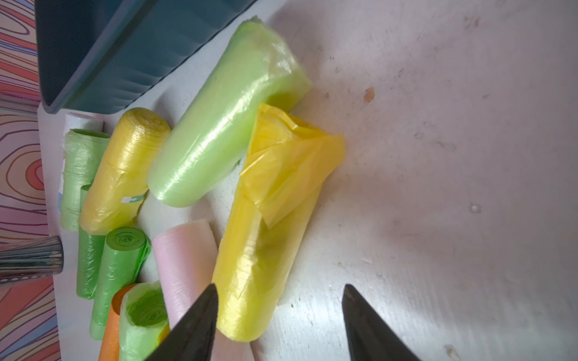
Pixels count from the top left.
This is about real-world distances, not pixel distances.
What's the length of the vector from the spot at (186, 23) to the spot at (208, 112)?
8.2 cm
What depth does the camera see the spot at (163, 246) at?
17.2 cm
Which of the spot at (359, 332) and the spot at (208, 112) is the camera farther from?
The spot at (208, 112)
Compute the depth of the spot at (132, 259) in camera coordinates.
24.6 cm
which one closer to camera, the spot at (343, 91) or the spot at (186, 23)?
The spot at (343, 91)
